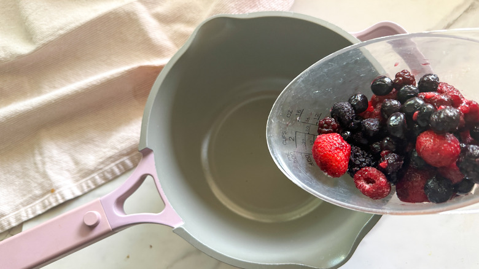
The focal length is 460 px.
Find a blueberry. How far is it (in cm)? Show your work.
Position in the image: (444, 120)
Opposite edges: (430, 126), (460, 113)
Apparent span = √((460 − 430)² + (126 − 113)²) = 33 px
Actual span ≈ 1.9 cm
Depth = focal length × actual span / apparent span = 460 × 1.9 / 33 = 26.5 cm
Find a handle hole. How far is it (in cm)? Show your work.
Position in the image: (144, 199)
Opposite edges: (126, 213), (157, 189)
Apparent span = √((157 − 126)² + (213 − 189)²) = 39 px
Actual span ≈ 3.1 cm
Depth = focal length × actual span / apparent span = 460 × 3.1 / 39 = 36.6 cm
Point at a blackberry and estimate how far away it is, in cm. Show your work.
Position in the image: (358, 160)
Opposite edges: (348, 174), (365, 151)
Apparent span = √((365 − 348)² + (174 − 151)²) = 29 px
Actual span ≈ 1.8 cm
Depth = focal length × actual span / apparent span = 460 × 1.8 / 29 = 28.6 cm
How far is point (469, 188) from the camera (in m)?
0.276
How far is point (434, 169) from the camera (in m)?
0.281
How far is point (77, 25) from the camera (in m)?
0.378
